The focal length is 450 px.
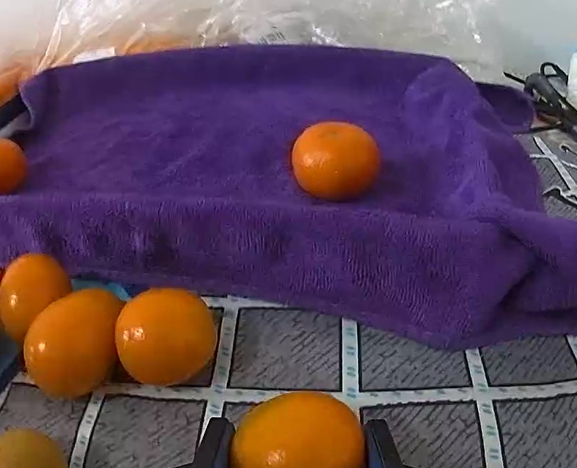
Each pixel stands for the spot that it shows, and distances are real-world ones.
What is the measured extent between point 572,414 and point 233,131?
0.746 feet

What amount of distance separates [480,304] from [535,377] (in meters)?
0.033

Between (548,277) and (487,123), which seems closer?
(548,277)

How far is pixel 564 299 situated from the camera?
0.128m

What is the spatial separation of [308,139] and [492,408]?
13.4cm

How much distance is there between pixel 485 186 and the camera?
158mm

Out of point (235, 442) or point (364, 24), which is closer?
point (235, 442)

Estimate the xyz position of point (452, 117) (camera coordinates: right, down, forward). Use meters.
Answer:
(0.085, -0.065, 0.222)

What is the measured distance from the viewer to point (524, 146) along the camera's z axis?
0.808 feet

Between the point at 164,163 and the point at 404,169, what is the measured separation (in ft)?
0.420

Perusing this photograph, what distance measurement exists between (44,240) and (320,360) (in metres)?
0.123

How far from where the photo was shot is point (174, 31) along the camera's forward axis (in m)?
0.390

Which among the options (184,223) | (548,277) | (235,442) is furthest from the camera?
(184,223)

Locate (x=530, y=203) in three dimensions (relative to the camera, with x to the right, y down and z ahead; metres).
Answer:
(0.109, -0.018, 0.183)

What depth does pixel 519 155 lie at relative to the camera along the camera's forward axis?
0.206 metres

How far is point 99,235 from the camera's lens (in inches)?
6.39

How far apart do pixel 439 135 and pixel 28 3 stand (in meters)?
0.494

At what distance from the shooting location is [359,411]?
12.5cm

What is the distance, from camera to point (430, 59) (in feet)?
0.931

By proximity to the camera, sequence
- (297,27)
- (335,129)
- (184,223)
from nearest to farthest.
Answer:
(184,223) < (335,129) < (297,27)

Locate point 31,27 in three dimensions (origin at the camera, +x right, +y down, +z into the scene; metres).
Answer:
(-0.306, -0.268, 0.441)

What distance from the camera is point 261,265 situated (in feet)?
0.505

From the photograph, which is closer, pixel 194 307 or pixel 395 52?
pixel 194 307
